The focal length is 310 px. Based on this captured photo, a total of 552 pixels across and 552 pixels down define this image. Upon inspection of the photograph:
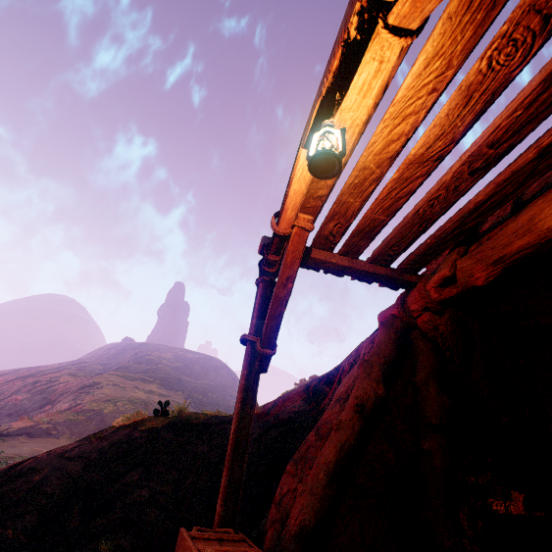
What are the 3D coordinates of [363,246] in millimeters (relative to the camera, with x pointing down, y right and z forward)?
(-387, 1180, 4228)

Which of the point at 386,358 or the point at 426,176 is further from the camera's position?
the point at 386,358

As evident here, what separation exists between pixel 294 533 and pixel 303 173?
3.71 metres

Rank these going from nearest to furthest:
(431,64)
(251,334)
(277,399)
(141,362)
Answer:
(431,64)
(251,334)
(277,399)
(141,362)

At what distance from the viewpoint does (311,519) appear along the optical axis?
10.8ft

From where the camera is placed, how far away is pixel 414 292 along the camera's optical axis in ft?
15.0

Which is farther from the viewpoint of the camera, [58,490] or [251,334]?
[58,490]

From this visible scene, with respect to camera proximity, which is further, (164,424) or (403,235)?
(164,424)

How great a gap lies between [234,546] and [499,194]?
4.29 metres

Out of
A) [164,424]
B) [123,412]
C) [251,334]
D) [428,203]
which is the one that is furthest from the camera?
[123,412]

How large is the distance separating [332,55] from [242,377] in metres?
3.48

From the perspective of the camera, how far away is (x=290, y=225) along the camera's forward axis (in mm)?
3553

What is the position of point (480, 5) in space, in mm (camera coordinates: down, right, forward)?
(-1688, 1284, 1992)

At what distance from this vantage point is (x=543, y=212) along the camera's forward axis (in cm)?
283

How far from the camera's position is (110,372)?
195ft

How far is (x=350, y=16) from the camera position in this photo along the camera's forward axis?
186 cm

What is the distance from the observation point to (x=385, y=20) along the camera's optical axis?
6.05 ft

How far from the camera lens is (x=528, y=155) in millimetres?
2762

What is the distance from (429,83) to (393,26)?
2.42 feet

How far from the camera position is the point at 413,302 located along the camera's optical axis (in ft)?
14.9

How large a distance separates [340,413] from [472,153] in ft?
11.7

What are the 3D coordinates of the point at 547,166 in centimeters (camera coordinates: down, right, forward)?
(-98, 243, 280)

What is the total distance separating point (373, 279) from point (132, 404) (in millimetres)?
41917
